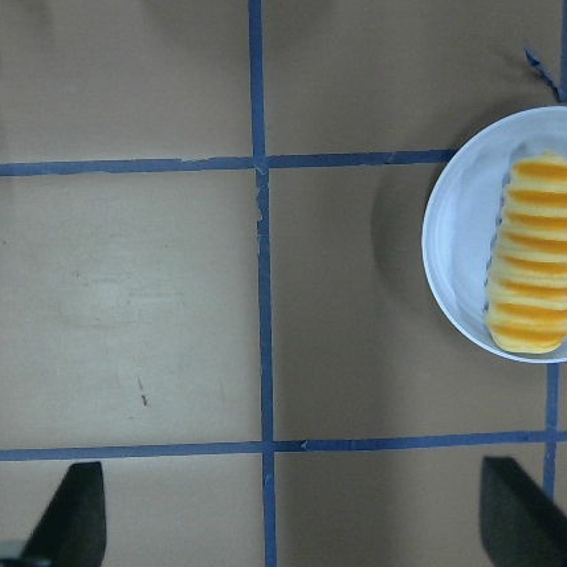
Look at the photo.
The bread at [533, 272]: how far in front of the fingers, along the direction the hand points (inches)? 11.9
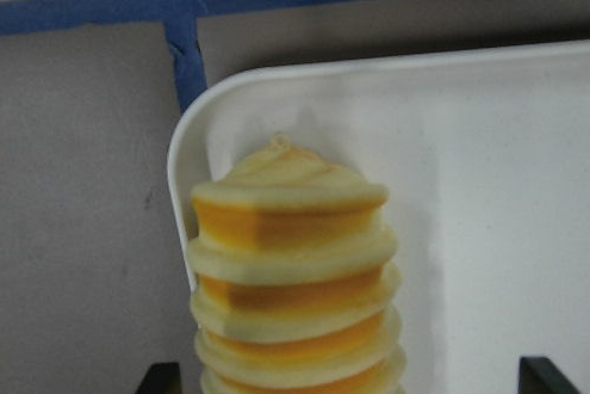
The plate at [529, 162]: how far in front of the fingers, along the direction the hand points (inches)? 1.1
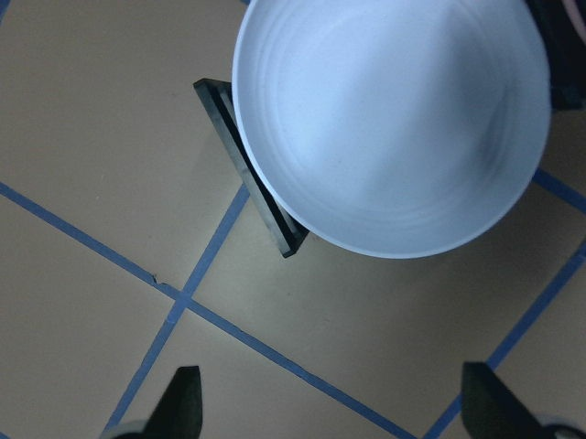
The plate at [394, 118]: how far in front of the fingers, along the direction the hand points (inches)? 6.0
